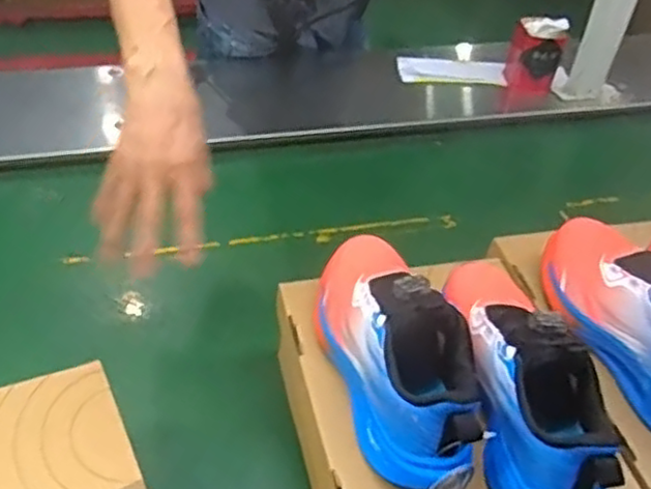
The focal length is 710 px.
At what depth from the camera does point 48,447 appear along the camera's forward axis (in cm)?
54.5

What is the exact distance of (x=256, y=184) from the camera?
1.06 m

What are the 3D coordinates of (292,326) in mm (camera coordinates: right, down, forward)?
(-32, 78, 673)

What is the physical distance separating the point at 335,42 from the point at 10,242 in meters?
0.69

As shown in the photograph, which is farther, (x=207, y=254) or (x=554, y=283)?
(x=207, y=254)

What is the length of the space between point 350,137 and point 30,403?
0.68 metres

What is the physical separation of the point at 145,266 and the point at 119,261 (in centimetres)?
2.5

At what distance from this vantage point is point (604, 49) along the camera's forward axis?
1138mm

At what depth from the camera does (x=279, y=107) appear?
126.4 cm

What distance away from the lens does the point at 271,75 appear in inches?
48.44

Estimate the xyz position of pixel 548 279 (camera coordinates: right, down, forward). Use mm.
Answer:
(218, 34, 716)

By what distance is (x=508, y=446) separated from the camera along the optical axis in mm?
547

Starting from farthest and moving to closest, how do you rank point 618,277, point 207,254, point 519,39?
point 519,39
point 207,254
point 618,277

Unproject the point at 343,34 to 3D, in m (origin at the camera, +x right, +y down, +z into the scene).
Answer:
(0.031, -0.376, 1.269)

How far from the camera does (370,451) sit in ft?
1.85

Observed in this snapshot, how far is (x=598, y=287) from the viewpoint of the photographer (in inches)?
26.06

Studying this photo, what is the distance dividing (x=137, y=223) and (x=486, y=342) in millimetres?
315

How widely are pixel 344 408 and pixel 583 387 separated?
19.1 centimetres

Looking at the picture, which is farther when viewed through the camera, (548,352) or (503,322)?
(503,322)

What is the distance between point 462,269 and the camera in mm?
705

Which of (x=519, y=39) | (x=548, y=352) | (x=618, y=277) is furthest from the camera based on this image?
(x=519, y=39)

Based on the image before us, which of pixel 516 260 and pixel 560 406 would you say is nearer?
pixel 560 406

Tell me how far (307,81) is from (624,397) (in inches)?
32.05
